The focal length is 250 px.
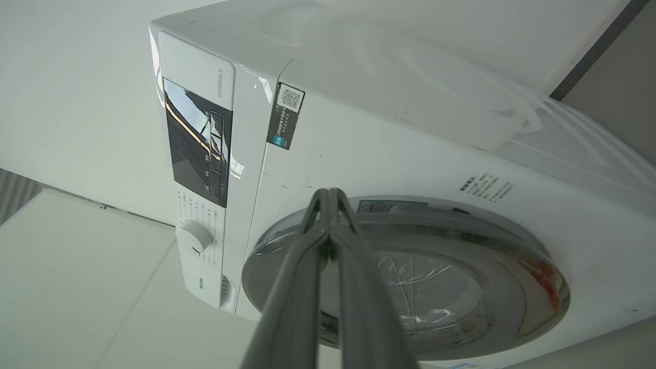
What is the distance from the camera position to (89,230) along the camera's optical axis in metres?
1.21

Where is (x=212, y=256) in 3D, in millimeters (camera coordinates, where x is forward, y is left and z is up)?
(430, 191, -127)

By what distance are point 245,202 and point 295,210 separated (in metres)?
0.07

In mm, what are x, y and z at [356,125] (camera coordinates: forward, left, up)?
(242, -30, 54)

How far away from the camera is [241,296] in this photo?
0.50m

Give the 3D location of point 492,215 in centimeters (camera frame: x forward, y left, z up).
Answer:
(28.8, -19.2, -3.9)

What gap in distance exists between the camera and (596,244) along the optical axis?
0.30 m

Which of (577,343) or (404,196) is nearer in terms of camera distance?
(404,196)

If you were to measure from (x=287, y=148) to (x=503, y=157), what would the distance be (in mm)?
224

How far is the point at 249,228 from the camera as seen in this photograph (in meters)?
0.36

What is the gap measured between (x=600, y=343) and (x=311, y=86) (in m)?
0.74

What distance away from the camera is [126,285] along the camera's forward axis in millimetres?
1133

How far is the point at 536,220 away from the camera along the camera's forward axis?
0.28 metres

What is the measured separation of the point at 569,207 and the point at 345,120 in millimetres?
270

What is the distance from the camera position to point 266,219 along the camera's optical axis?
34.4 centimetres

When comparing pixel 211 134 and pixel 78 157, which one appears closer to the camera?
pixel 211 134

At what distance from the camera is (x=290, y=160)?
0.28m

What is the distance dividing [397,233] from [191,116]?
0.847 feet

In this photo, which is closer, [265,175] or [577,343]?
[265,175]

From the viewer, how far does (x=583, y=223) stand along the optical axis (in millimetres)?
282

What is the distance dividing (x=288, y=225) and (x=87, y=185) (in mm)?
1326

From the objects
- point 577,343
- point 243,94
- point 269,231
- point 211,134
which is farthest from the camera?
point 577,343

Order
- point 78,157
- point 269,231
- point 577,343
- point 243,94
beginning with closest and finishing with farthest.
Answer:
point 243,94
point 269,231
point 577,343
point 78,157
